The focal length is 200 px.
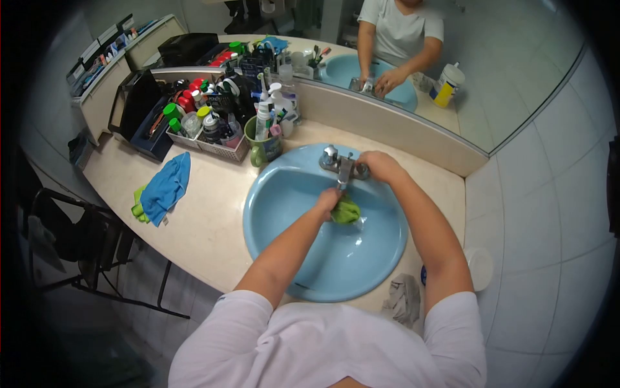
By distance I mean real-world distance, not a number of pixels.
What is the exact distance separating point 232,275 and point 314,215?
277mm

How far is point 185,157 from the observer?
567 mm

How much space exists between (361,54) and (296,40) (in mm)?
503

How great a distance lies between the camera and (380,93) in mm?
658

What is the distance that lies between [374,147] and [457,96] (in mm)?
638

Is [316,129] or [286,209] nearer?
[286,209]

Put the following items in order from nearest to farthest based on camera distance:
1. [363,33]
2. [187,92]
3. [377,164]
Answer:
[377,164] → [187,92] → [363,33]

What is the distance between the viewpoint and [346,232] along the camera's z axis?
0.627 metres

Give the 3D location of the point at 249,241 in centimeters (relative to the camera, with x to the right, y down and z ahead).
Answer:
(-18.8, 14.7, 49.1)

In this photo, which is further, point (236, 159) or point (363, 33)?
point (363, 33)

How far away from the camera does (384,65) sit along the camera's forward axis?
2.831 feet

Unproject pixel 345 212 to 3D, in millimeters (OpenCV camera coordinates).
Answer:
(70, 72, 542)

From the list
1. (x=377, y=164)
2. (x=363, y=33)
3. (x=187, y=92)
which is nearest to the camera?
(x=377, y=164)

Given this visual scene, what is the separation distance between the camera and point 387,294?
0.463m

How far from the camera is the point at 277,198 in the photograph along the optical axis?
55.0cm

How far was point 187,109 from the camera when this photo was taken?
0.546m

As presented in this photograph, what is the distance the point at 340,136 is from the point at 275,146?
22.3 cm

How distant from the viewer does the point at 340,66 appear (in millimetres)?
831

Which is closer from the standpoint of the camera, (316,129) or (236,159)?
(236,159)

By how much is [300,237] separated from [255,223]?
0.183 m

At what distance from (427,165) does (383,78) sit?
353 mm

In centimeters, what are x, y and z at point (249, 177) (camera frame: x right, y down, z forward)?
(-21.2, -2.7, 57.0)

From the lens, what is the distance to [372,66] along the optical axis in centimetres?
89.3
